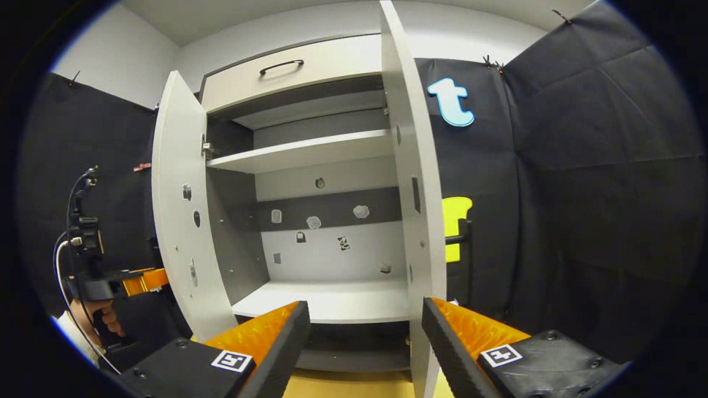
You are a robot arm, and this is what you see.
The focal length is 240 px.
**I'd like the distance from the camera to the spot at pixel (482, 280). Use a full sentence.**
The spot at pixel (482, 280) is at a depth of 753 millimeters.

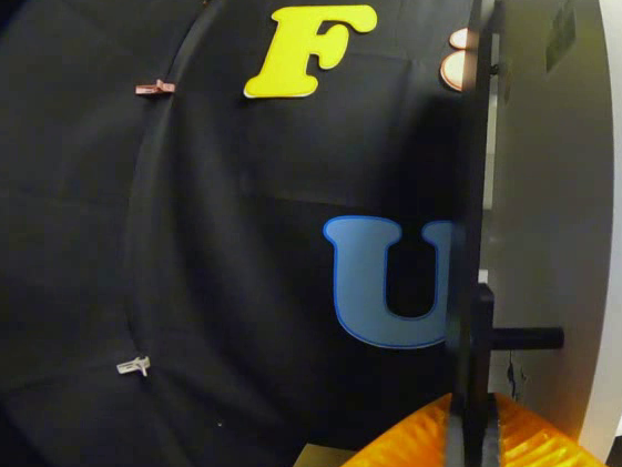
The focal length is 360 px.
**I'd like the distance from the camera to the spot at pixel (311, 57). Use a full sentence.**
The spot at pixel (311, 57) is at a depth of 735 millimeters.

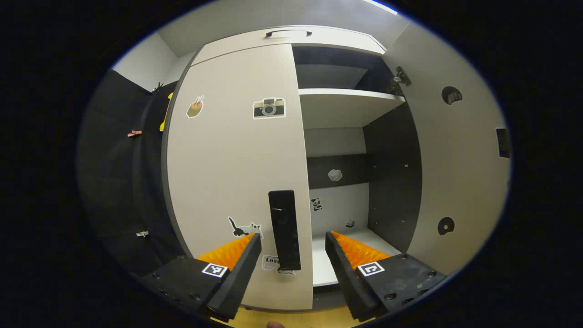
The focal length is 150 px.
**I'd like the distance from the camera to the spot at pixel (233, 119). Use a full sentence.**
The spot at pixel (233, 119) is at a depth of 203 millimeters.

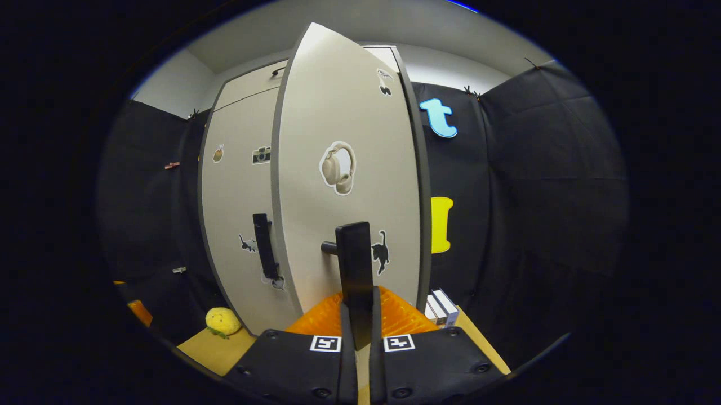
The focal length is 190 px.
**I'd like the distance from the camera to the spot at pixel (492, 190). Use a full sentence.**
The spot at pixel (492, 190) is at a depth of 600 millimeters.

